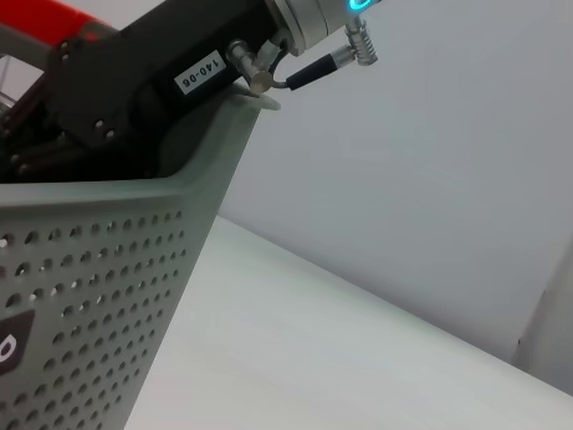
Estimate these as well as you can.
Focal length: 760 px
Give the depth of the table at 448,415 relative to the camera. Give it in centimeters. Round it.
60cm

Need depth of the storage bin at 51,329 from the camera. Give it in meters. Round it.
0.25m

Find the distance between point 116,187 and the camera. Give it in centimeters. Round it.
24cm

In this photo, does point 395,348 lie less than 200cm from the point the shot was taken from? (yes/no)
Yes

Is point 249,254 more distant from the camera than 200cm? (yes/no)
No

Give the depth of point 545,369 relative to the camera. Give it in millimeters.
838mm

